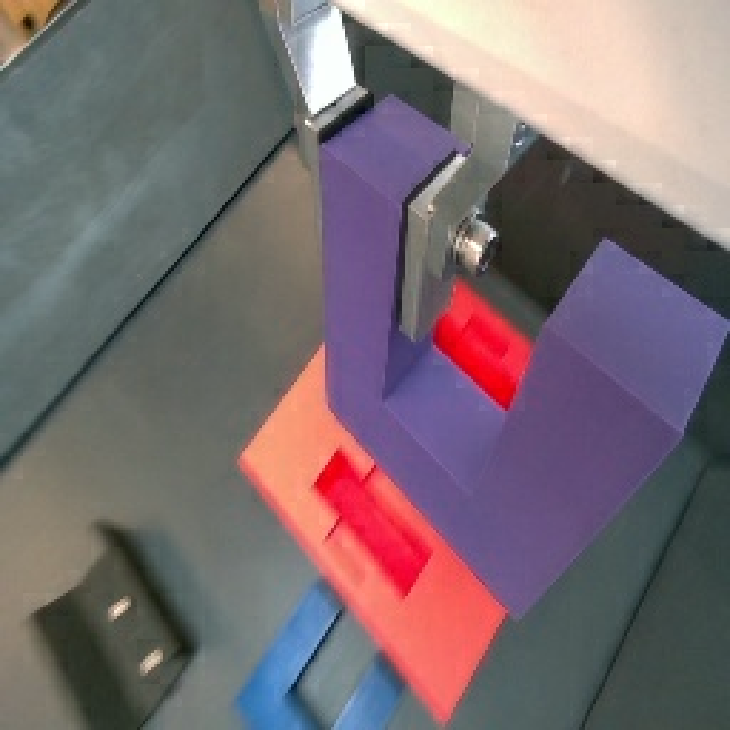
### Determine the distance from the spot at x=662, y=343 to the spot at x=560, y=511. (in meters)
approx 0.042 meters

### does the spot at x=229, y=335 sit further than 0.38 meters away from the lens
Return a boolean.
True

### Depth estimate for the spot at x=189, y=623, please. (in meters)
Its depth is about 0.409 meters.

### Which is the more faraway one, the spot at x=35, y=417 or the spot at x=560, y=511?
The spot at x=35, y=417 is further.

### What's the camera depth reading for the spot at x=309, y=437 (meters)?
Roughly 0.397 meters from the viewpoint.

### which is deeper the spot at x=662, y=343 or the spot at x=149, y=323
It's the spot at x=149, y=323.

